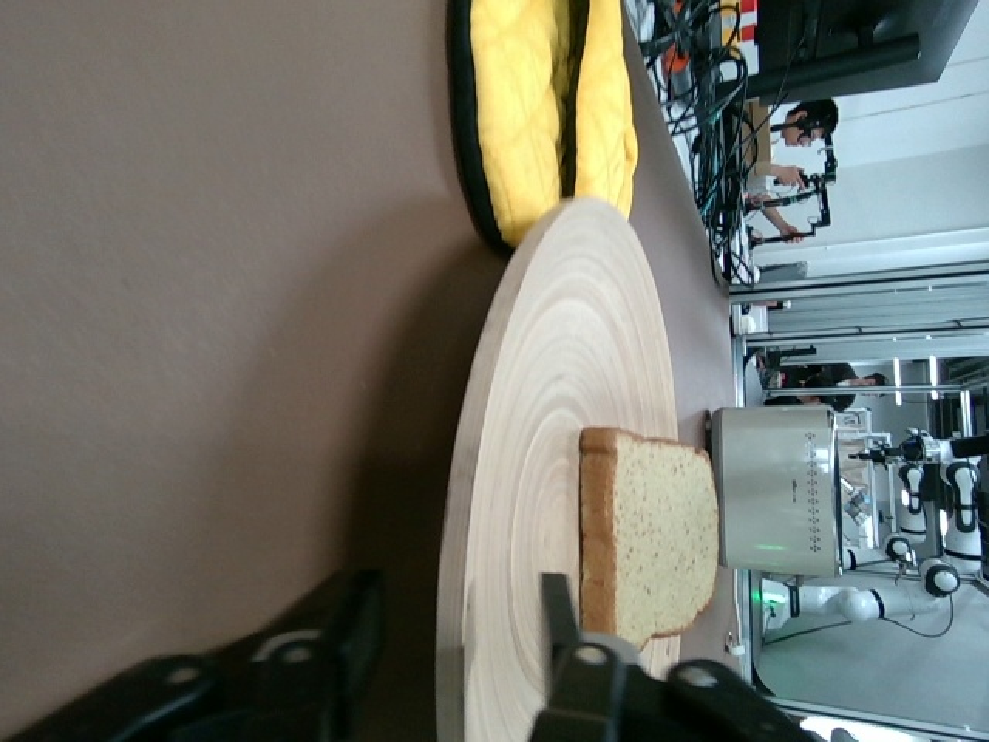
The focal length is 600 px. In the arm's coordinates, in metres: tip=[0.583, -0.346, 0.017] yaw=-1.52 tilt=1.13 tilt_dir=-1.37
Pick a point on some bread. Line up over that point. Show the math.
Bread: pixel (646, 487)
Where the gripper would land: (390, 593)
Gap right in the picture ≈ 0.179 m
Gap up in the picture ≈ 0.009 m
Picture right, in the arm's axes = (cos(yaw), sin(yaw)) = (cos(-1.52), sin(-1.52)) = (0.051, -0.999)
Picture up, in the arm's axes = (-sin(yaw), cos(yaw)) = (0.999, 0.051)
Move = gap right × picture right + gap up × picture up = 0.179 × (0.051, -0.999) + 0.009 × (0.999, 0.051) = (0.018, -0.178) m
Goal = tip + move = (0.583, -0.346) + (0.018, -0.178) = (0.601, -0.524) m
Distance to move = √(0.018² + (-0.178)²) = 0.179 m
Lined up already (within 0.02 m)? 0.179 ≥ 0.02, so no
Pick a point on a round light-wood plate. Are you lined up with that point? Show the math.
Round light-wood plate: pixel (572, 356)
Where the gripper would land: (390, 593)
Gap right in the picture ≈ 0.117 m
Gap up in the picture ≈ 0.076 m
Picture right, in the arm's axes = (cos(yaw), sin(yaw)) = (cos(-1.52), sin(-1.52)) = (0.051, -0.999)
Picture up, in the arm's axes = (-sin(yaw), cos(yaw)) = (0.999, 0.051)
Move = gap right × picture right + gap up × picture up = 0.117 × (0.051, -0.999) + 0.076 × (0.999, 0.051) = (0.082, -0.113) m
Goal = tip + move = (0.583, -0.346) + (0.082, -0.113) = (0.665, -0.459) m
Distance to move = √(0.082² + (-0.113)²) = 0.140 m
Lined up (within 0.02 m)? 0.140 ≥ 0.02, so no
